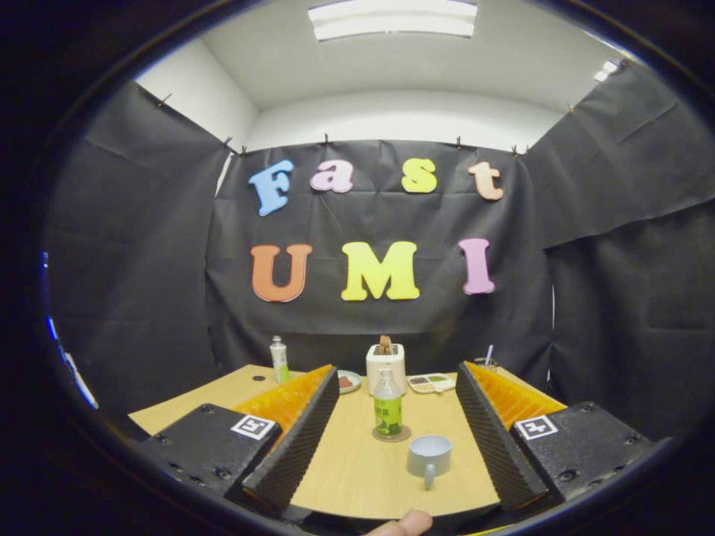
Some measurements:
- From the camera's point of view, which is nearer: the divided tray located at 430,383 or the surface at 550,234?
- The divided tray located at 430,383.
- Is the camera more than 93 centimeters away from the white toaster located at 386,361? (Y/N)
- N.
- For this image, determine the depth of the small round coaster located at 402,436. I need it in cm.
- Around 41.5 centimeters.
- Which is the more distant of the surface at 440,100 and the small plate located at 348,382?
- The surface at 440,100.
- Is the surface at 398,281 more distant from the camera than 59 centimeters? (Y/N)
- Y.
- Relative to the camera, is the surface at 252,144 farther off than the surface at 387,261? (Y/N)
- Y.
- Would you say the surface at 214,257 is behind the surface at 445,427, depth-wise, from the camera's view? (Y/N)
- Y.
